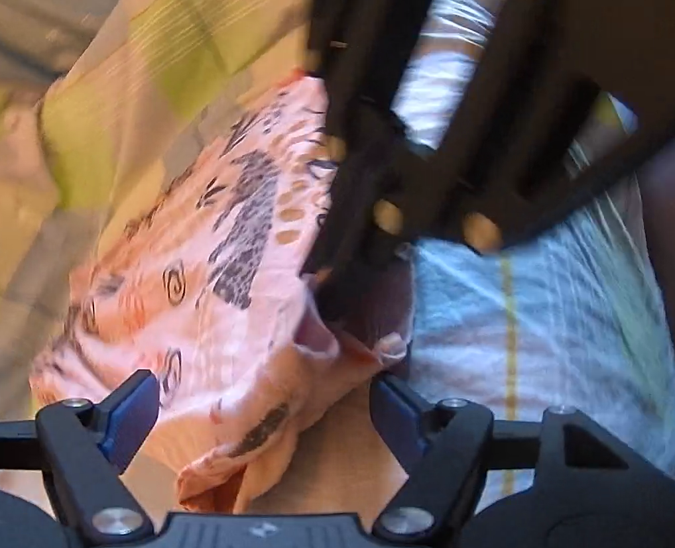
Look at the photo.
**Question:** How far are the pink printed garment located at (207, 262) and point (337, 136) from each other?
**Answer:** 17.1 cm.

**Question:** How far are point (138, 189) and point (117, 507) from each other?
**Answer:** 53.6 cm.

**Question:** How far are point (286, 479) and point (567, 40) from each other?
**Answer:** 15.3 cm.

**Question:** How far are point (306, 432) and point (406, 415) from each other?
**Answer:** 5.9 cm.

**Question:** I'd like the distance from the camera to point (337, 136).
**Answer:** 11.8 cm.

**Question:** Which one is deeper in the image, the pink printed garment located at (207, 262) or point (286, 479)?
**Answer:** The pink printed garment located at (207, 262).

